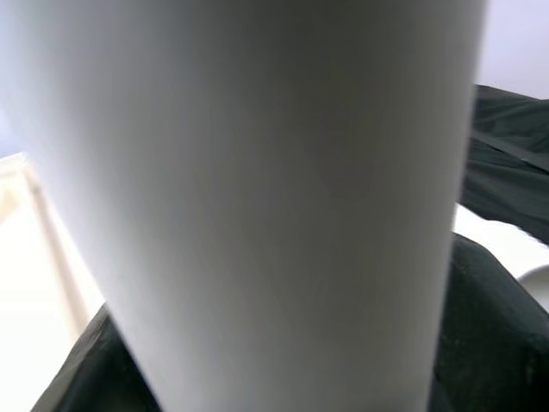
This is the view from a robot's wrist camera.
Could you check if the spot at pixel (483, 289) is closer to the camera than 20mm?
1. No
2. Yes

1

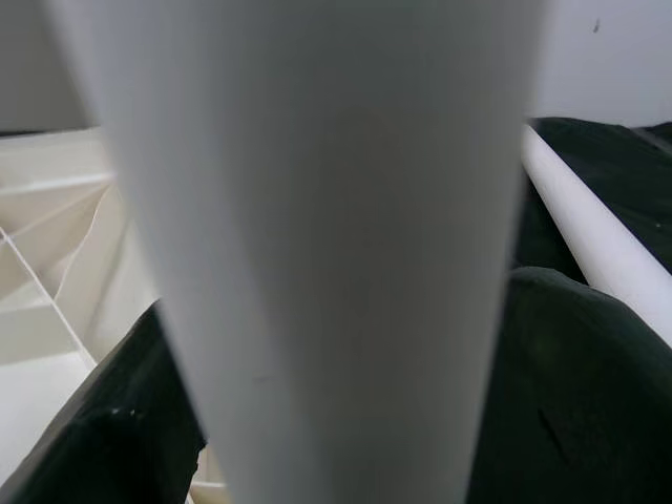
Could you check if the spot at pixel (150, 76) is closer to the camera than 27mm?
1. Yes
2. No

2

